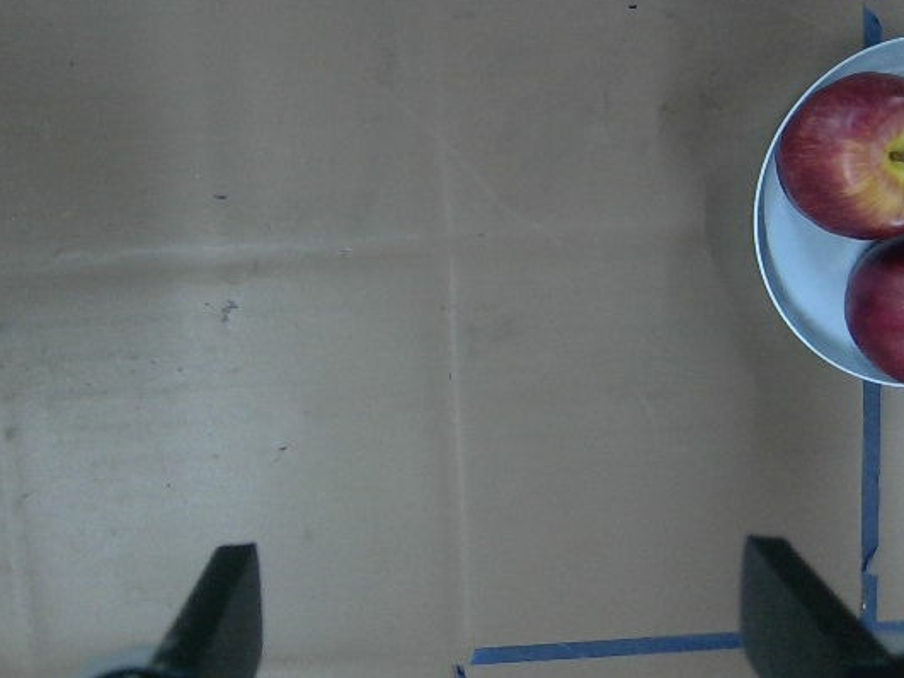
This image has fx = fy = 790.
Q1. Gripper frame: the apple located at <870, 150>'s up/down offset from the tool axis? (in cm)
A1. Up 9.4 cm.

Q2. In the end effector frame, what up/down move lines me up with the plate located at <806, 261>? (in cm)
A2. Up 3.8 cm.

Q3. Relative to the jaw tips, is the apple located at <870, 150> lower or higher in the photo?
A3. Higher.

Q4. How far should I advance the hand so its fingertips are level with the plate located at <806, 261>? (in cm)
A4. About 26.9 cm.

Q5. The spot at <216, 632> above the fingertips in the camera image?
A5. No.

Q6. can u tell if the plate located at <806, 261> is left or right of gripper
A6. Right.

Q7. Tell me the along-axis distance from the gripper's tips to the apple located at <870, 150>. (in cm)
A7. About 20.7 cm.

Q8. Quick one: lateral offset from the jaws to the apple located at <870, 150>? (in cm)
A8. Right 18.1 cm.

